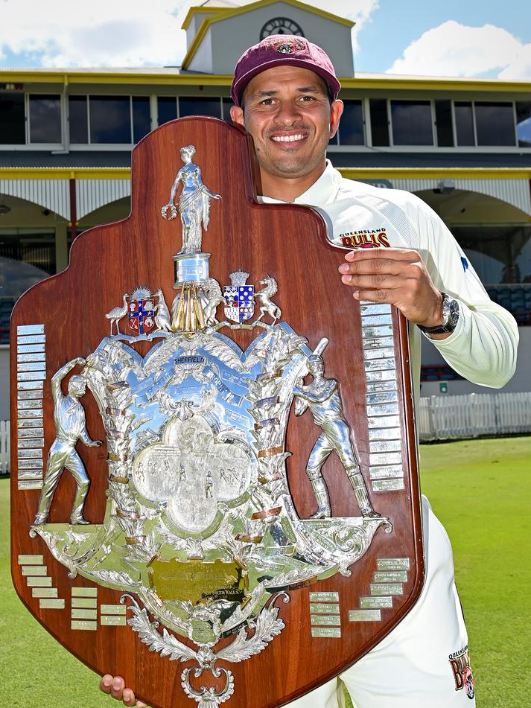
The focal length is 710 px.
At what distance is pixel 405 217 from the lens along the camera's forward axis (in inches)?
69.6

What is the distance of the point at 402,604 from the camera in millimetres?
1357

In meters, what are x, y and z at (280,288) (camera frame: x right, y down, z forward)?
(0.03, -0.13, 1.45)

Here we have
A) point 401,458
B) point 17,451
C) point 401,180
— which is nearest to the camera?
point 401,458

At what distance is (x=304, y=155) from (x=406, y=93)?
18796 millimetres

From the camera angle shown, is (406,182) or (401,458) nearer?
(401,458)

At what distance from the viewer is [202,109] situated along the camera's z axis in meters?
18.1

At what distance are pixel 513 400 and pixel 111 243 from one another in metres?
13.4

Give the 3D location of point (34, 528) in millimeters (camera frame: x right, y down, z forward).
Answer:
(-518, 392, 1592)

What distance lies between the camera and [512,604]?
4.00 m

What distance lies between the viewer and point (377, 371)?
1389 mm

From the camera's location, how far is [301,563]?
1.41 m

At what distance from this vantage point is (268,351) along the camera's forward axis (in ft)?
4.76

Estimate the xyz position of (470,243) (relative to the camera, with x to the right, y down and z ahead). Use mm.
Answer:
(5762, -3122, 19995)

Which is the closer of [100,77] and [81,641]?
[81,641]

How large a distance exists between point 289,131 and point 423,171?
51.3ft

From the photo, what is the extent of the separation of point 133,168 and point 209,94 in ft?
57.4

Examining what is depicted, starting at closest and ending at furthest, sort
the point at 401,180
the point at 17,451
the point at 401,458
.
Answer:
the point at 401,458, the point at 17,451, the point at 401,180

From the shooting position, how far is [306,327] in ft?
4.70

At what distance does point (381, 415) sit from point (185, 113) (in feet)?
59.2

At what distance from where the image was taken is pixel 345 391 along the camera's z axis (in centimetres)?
141

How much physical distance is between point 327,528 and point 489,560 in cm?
396
